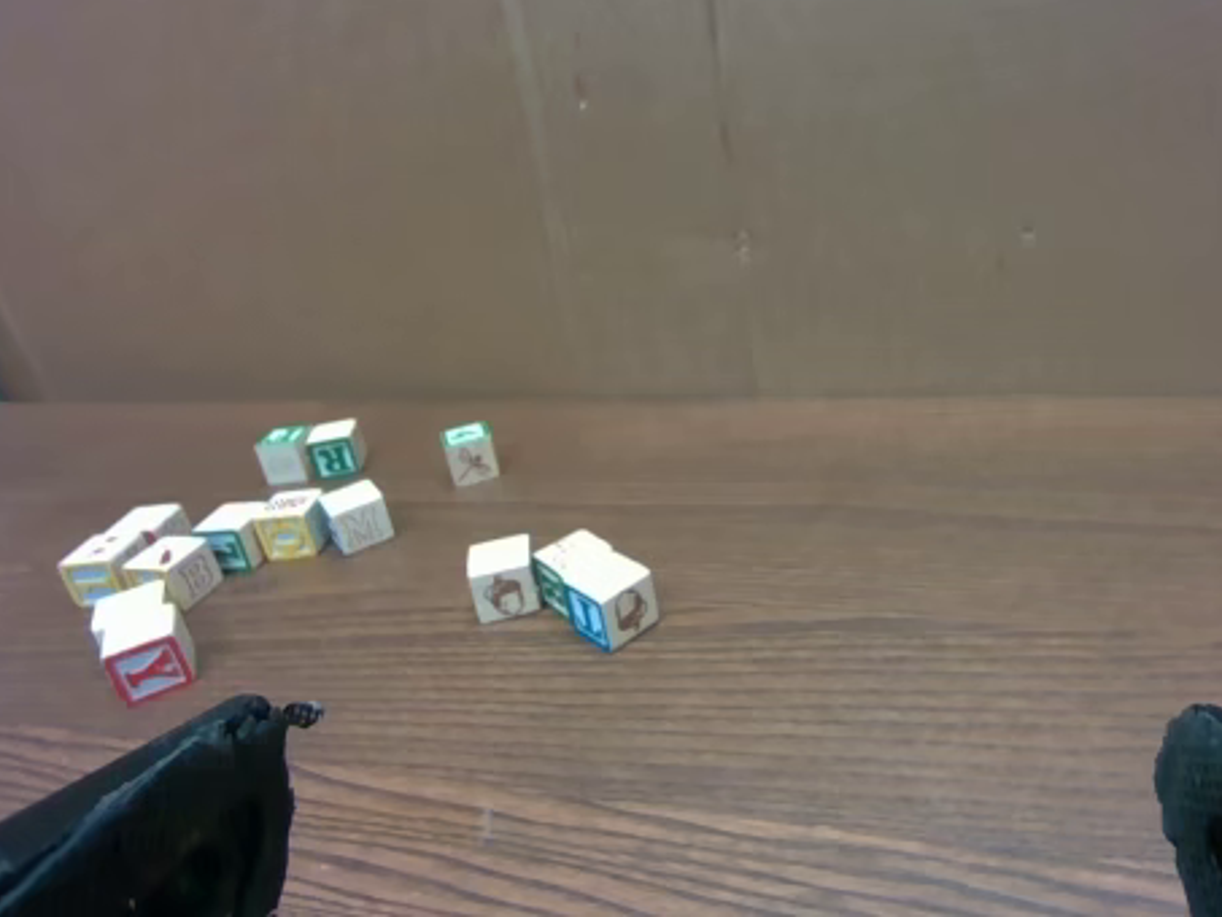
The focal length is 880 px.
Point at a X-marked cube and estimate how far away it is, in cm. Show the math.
Pixel: (173, 562)
Endpoints: (155, 544), (199, 599)
Apparent span = √((199 − 155)² + (599 − 544)²) = 70 px
Real span ≈ 3.9 cm
Depth = focal length × real span / apparent span = 880 × 3.9 / 70 = 49.0 cm
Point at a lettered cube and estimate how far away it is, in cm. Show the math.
Pixel: (295, 516)
Endpoints: (258, 529), (325, 521)
Apparent span = √((325 − 258)² + (529 − 521)²) = 67 px
Real span ≈ 3.8 cm
Depth = focal length × real span / apparent span = 880 × 3.8 / 67 = 49.9 cm
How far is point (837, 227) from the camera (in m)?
0.592
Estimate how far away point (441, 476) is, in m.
0.595
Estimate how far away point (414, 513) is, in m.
0.550
